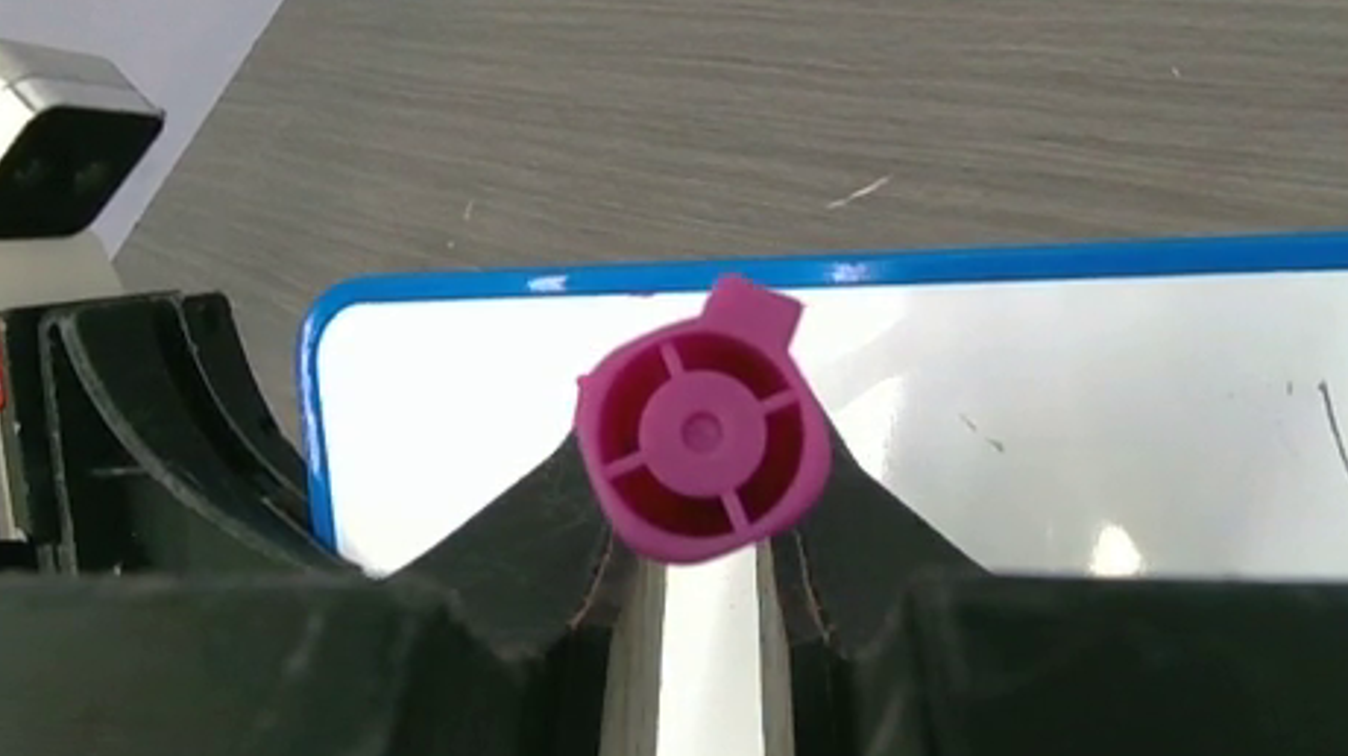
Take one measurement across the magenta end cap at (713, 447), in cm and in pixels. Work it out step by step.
Actual span ≈ 1.7 cm
Endpoints: (673, 327), (746, 544)
Apparent span = √((746 - 673)² + (544 - 327)²) = 229 px
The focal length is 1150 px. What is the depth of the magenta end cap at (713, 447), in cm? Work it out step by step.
Distance from the camera = focal length × actual span / apparent span = 1150 × 1.7 / 229 = 8.5 cm
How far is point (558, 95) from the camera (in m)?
0.50
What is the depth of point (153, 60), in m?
0.66
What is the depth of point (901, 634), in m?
0.04
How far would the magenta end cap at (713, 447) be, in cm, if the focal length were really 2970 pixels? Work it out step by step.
Distance from the camera = focal length × actual span / apparent span = 2970 × 1.7 / 229 = 22.0 cm
